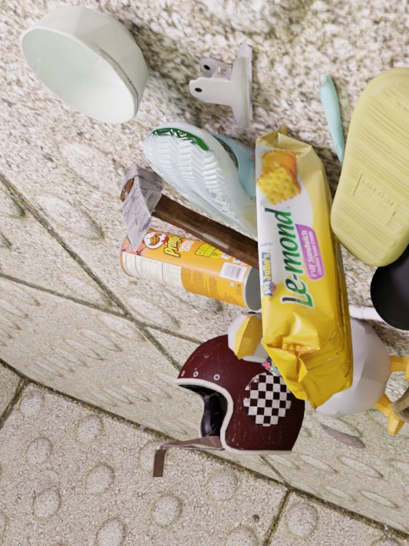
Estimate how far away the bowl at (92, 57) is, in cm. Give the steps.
Opposite edges: (40, 19), (135, 115)
Actual span across the line of sight ≈ 12.5 cm
Span in pixels = sqrt((135 - 40)^2 + (115 - 19)^2) = 135 px
Focal length ≈ 700 px
Distance = focal length * actual span / span in pixels = 700 * 12.5 / 135 = 64.8 cm
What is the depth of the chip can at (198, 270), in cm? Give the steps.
Opposite edges: (121, 246), (259, 285)
Actual span across the line of sight ≈ 20.0 cm
Span in pixels = sqrt((259 - 121)^2 + (285 - 246)^2) = 143 px
Distance = focal length * actual span / span in pixels = 700 * 20.0 / 143 = 97.9 cm
